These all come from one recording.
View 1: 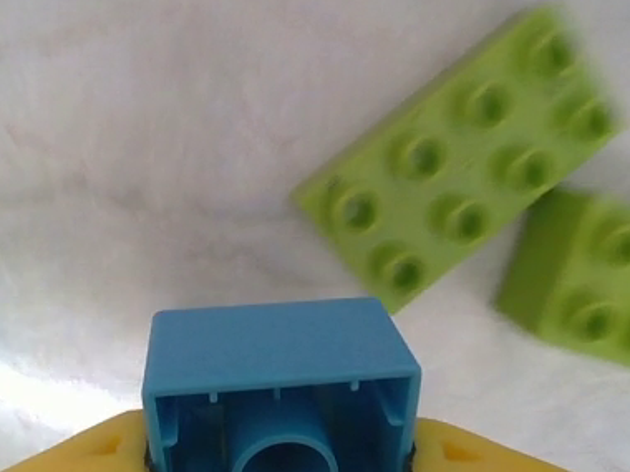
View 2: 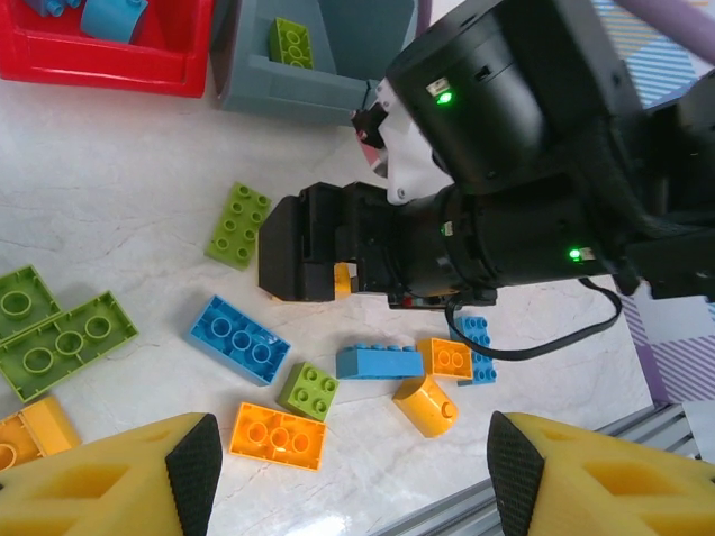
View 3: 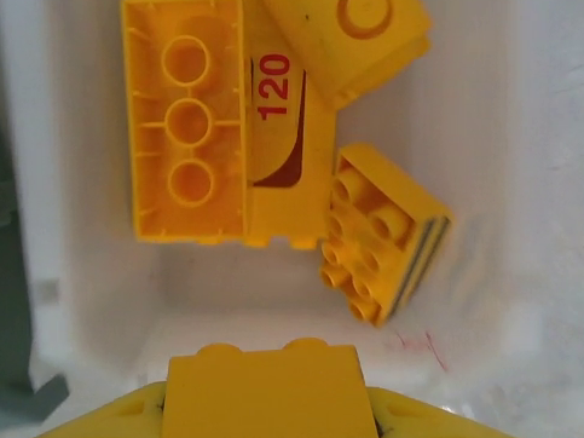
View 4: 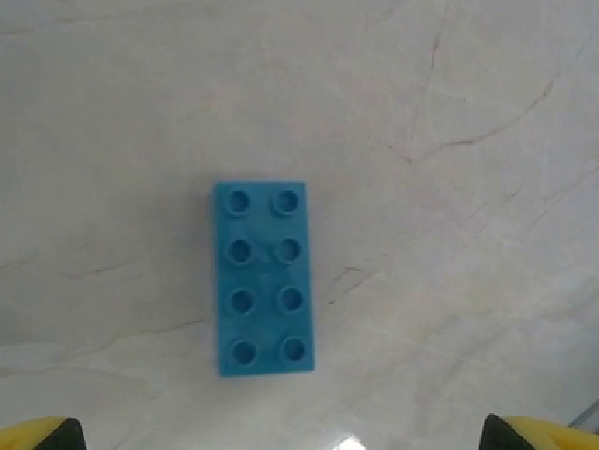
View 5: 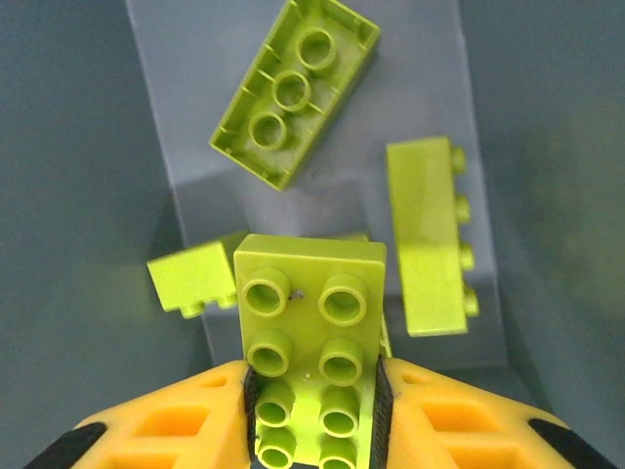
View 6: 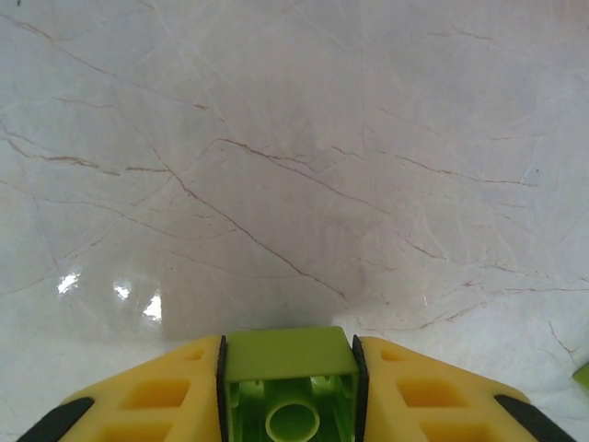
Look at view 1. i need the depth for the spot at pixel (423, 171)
12.8 centimeters
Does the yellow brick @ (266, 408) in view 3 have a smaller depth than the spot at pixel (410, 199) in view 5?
yep
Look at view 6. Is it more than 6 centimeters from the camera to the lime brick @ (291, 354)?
yep
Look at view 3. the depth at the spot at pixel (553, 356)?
19.6 centimeters
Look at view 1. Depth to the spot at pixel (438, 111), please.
12.6 centimeters
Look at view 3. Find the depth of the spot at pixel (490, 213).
18.7 centimeters
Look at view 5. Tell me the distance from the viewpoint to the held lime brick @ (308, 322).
8.7 centimeters
